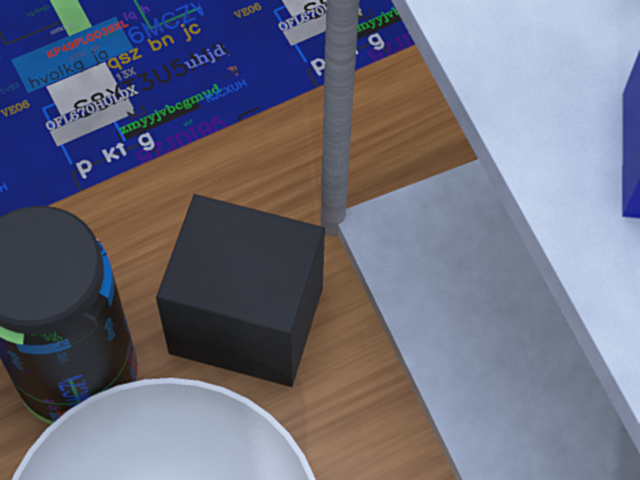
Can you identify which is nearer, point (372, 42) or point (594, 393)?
point (594, 393)

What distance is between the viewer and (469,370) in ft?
2.636

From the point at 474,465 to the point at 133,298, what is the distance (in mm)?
223

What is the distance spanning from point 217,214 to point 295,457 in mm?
138

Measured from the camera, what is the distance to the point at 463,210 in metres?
0.849

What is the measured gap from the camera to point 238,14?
166.7 centimetres

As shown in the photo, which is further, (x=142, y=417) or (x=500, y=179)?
(x=142, y=417)

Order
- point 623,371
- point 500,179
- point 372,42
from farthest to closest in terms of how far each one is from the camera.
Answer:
point 372,42, point 500,179, point 623,371

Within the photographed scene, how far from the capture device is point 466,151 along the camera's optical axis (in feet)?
2.900

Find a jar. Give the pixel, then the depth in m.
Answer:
[59,312], 0.668 m

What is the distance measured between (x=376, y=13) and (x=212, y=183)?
33.18 inches

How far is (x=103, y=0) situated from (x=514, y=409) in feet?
3.367

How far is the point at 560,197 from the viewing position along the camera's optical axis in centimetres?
52.5

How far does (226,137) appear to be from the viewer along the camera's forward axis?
0.886 m

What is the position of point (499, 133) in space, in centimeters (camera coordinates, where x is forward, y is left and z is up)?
(53.7, -6.8, 4.1)

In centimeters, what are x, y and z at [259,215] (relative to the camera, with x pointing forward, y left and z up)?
(76.9, 3.3, 1.3)

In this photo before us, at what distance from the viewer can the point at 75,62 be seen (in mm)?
1635

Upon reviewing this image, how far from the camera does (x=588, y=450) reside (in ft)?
2.570
